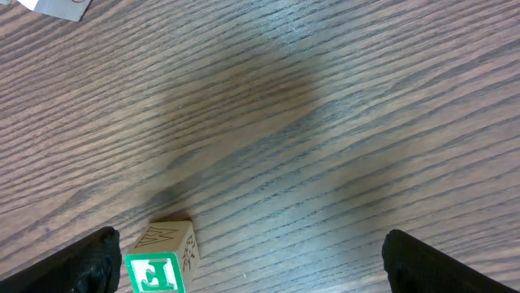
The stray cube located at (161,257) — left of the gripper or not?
yes
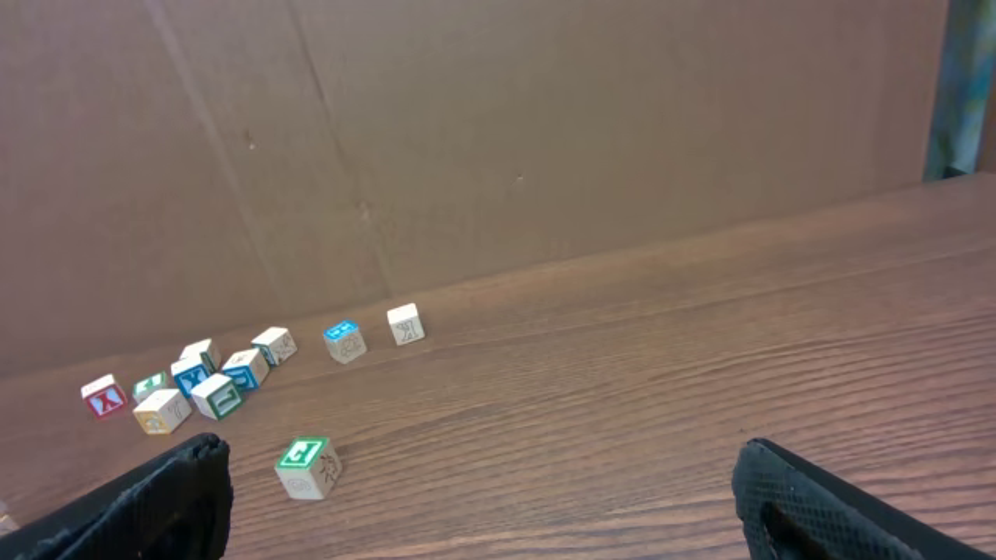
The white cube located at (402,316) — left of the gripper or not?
yes
